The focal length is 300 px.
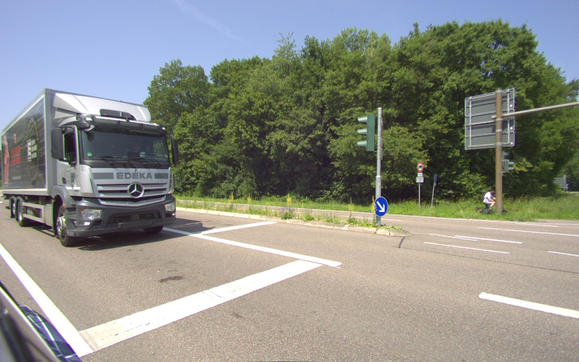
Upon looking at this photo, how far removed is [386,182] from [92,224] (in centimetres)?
2071

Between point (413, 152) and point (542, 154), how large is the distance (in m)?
12.9

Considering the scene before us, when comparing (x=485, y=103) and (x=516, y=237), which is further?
(x=485, y=103)

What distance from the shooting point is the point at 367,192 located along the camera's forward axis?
991 inches

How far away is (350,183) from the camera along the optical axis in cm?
2979

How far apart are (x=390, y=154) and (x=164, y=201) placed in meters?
18.8

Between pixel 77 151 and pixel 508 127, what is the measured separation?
18.8 m

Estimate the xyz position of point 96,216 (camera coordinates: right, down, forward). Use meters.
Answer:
(-4.36, 0.81, 6.97)

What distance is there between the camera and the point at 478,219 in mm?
15164

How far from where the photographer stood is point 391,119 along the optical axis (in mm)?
24856

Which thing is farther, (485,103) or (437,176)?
(437,176)

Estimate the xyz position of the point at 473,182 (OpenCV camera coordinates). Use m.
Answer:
(15.87, 0.17, 25.28)

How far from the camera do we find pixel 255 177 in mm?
33574

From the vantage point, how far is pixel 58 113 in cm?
769

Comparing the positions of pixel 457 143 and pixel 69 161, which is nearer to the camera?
pixel 69 161

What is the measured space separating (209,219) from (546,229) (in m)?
13.1

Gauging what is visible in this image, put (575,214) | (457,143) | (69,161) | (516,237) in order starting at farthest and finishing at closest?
(457,143) > (575,214) > (516,237) > (69,161)

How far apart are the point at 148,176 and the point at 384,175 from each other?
19.1 metres

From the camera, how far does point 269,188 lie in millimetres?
35201

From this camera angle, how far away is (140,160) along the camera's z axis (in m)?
7.78

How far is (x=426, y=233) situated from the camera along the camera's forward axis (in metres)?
9.33

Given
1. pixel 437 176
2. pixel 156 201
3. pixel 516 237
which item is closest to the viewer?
pixel 156 201

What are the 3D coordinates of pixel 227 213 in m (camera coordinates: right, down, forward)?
(-2.55, 1.42, 13.26)
